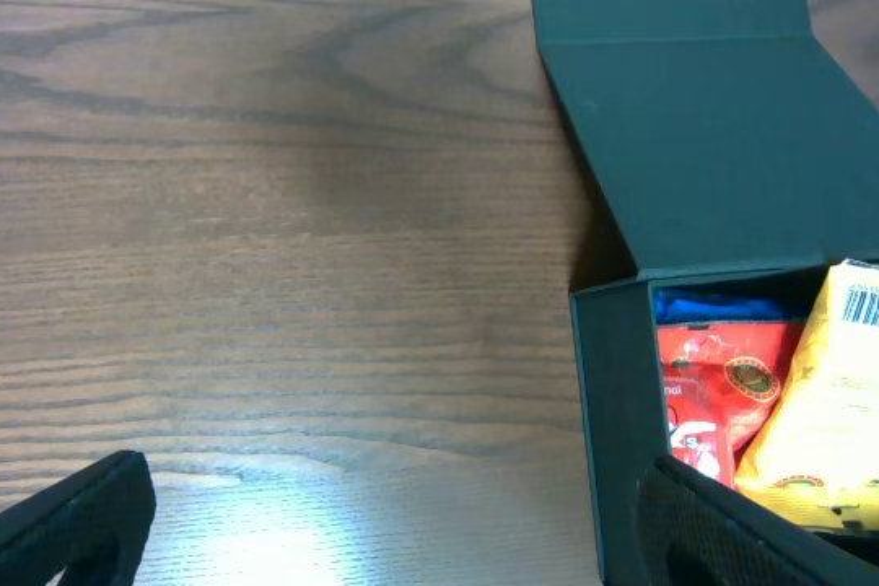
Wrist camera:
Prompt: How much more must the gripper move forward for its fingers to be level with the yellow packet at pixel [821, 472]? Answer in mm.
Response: about 143 millimetres

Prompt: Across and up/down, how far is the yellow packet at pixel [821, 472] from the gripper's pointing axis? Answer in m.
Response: 0.236 metres to the right and 0.141 metres down

